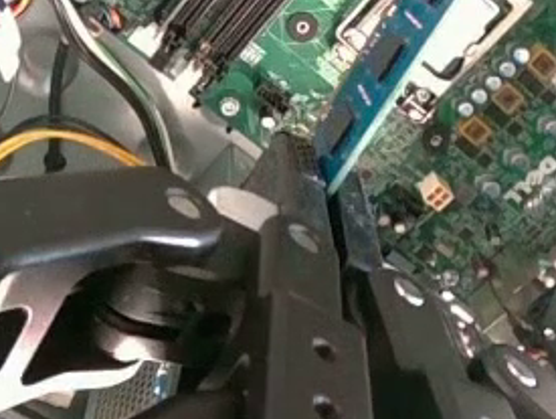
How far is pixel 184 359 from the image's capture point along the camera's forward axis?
11.2cm

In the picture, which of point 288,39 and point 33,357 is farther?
point 288,39

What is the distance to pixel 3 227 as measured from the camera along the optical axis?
9.0 cm

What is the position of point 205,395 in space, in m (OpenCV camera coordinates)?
(-0.008, 0.020, 0.087)

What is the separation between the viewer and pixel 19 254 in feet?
0.288

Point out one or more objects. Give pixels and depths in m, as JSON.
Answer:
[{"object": "ram", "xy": [429, 5], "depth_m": 0.153}]

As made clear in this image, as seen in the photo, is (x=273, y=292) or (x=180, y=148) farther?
(x=180, y=148)

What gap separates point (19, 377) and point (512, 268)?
1.015 ft

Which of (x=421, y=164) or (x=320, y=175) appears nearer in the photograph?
(x=320, y=175)

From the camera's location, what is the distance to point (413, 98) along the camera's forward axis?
326mm

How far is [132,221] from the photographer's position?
10.4 centimetres

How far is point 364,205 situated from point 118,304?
0.058 m

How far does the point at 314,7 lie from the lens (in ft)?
1.020

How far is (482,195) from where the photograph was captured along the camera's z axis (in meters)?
0.348

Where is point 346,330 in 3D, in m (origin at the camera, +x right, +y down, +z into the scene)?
(0.008, 0.015, 0.099)

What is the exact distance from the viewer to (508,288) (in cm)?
36.0

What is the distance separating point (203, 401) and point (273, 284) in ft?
0.080

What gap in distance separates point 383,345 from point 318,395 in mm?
27
